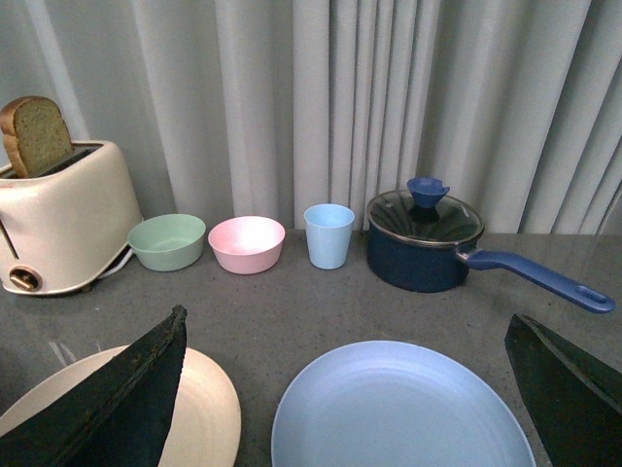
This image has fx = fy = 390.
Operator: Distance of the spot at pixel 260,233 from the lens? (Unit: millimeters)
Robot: Approximately 658 millimeters.
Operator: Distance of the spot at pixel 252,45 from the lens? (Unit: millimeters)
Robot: Approximately 549 millimeters.
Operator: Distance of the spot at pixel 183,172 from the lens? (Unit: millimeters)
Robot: Approximately 664 millimeters.
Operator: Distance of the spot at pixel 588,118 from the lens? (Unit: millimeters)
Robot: Approximately 593 millimeters.
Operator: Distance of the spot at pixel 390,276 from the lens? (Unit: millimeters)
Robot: Approximately 571 millimeters.
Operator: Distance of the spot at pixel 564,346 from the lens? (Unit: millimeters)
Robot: Approximately 84 millimeters.
